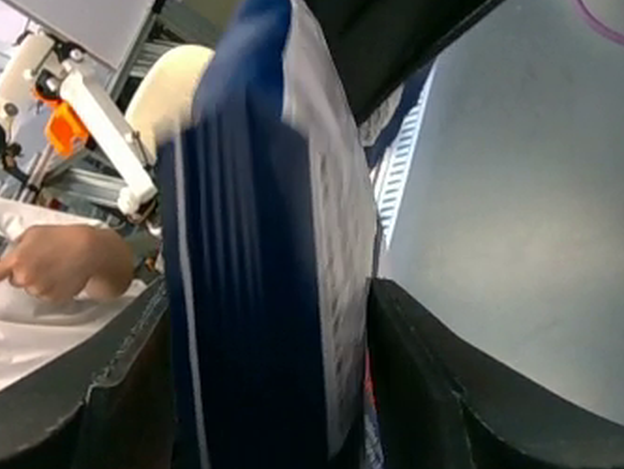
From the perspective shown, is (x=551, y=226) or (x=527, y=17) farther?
(x=527, y=17)

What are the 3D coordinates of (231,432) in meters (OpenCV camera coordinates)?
(-0.011, 0.026, 0.097)

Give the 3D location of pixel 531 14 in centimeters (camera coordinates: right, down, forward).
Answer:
(22.0, -22.2, 73.4)

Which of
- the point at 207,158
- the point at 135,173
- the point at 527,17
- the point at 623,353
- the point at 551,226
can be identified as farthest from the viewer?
the point at 135,173

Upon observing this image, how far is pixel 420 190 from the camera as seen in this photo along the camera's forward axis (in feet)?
2.43

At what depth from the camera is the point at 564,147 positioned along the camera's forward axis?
0.61 m

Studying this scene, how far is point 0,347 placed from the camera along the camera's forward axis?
1.04 m

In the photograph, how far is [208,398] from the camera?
9.5 cm

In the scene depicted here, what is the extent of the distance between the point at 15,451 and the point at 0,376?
1078 mm

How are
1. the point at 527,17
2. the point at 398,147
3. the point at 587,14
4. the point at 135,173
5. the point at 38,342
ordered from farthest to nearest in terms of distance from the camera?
1. the point at 38,342
2. the point at 135,173
3. the point at 398,147
4. the point at 527,17
5. the point at 587,14

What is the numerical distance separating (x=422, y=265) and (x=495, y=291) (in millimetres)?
98

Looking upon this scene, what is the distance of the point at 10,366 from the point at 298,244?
3.483 ft

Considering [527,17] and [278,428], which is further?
[527,17]

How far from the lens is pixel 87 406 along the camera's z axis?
0.08 metres

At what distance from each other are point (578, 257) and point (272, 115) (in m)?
0.51

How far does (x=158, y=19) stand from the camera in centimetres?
237.4

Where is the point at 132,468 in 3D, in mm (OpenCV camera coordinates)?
(-24, 31, 98)

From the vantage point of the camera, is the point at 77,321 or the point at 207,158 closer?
the point at 207,158

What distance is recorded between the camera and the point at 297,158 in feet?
0.31

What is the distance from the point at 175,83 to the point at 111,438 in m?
1.86

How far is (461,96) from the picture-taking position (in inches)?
29.91

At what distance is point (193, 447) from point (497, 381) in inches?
1.56

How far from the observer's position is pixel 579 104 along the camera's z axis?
624mm
